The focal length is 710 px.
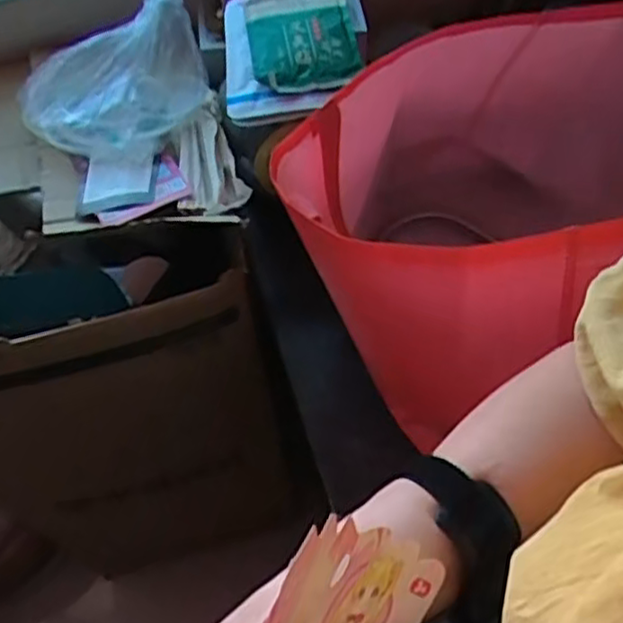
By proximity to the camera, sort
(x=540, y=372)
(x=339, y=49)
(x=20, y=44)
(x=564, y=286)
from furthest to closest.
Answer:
(x=20, y=44)
(x=339, y=49)
(x=564, y=286)
(x=540, y=372)

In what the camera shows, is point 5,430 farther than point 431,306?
Yes

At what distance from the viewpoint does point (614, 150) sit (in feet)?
2.54

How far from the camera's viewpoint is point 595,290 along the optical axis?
362mm

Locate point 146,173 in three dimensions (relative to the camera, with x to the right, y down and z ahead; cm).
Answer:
(-16.3, -13.6, 70.3)

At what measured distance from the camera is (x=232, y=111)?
64.3 cm

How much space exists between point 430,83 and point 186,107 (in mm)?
250

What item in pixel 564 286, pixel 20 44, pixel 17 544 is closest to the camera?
pixel 564 286

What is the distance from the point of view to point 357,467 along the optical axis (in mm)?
650

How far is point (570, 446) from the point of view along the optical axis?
13.82 inches

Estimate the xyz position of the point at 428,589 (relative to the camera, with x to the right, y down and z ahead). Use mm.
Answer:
(51, 120, 309)

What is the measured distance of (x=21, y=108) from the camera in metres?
0.76

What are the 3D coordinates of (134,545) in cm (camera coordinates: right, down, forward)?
(-28.7, 37.8, 115.6)

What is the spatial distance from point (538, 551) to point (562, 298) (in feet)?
0.70

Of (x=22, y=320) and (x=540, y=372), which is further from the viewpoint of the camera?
(x=22, y=320)

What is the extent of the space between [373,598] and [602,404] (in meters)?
0.15

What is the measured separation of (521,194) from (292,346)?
1.077ft

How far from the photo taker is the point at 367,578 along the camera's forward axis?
0.903ft

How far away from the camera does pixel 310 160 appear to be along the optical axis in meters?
0.54

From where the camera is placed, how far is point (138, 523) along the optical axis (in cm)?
107.3

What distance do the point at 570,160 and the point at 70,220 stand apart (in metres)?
0.55

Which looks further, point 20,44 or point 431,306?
point 20,44

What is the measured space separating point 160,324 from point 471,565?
39.2cm
